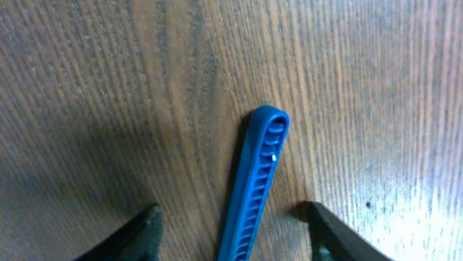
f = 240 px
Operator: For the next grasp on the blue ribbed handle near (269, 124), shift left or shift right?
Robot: right
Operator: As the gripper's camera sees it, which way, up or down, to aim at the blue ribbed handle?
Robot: up
